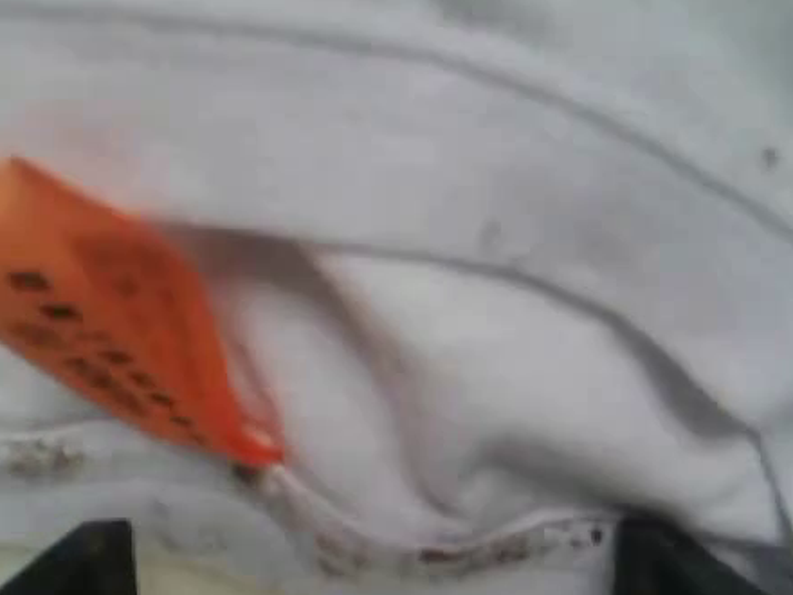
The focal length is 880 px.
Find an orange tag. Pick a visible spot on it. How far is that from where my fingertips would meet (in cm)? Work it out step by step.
Where the fingertips would meet: at (380, 583), depth ≈ 12.0 cm
Orange tag: at (76, 287), depth ≈ 6.7 cm
Ahead = object depth - fingertip depth = 6.7 - 12.0 = -5.3 cm
Right of the fingertips ≈ -2.4 cm
Down from the fingertips ≈ -3.6 cm
Straight-line distance = sqrt(ahead^2 + right^2 + down^2) = sqrt((-5.3)^2 + (-2.4)^2 + (-3.6)^2) = 6.8 cm
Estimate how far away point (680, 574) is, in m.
0.099
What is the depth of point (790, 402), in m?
0.084
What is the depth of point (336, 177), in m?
0.073
